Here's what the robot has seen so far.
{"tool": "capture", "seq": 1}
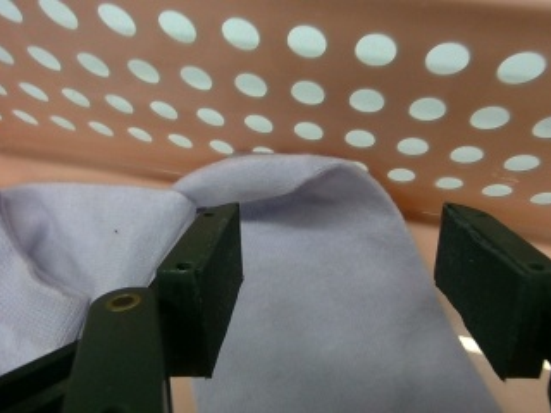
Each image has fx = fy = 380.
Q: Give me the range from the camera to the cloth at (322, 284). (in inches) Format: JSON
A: {"answer_in": 4.7}
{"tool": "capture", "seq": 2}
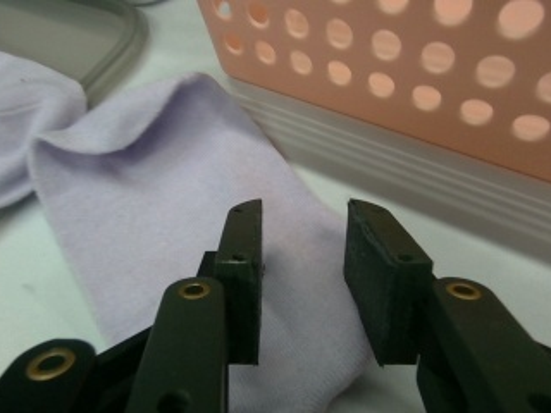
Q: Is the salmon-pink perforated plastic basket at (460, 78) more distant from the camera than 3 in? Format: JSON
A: {"answer": true}
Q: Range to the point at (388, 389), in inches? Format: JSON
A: {"answer_in": 3.5}
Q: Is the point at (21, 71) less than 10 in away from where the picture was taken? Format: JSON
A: {"answer": true}
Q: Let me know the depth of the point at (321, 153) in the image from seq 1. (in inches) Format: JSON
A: {"answer_in": 4.6}
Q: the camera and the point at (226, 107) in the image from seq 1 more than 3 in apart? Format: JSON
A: {"answer": true}
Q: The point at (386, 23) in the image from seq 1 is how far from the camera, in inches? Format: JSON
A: {"answer_in": 2.8}
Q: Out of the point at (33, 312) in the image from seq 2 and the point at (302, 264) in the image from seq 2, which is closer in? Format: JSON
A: {"answer": "point at (302, 264) in the image from seq 2"}
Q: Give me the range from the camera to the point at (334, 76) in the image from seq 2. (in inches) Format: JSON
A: {"answer_in": 5.1}
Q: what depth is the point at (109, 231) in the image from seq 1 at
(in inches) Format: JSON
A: {"answer_in": 4.8}
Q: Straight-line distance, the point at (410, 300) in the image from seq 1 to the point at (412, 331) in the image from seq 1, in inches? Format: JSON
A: {"answer_in": 0.4}
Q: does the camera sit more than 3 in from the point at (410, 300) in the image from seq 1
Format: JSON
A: {"answer": true}
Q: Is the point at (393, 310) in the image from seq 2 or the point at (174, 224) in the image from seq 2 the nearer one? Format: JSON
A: {"answer": "point at (393, 310) in the image from seq 2"}
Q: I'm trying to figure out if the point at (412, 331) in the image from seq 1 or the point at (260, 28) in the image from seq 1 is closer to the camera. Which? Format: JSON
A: {"answer": "point at (260, 28) in the image from seq 1"}
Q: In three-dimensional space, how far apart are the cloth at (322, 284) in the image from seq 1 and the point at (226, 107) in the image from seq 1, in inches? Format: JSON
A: {"answer_in": 2.4}
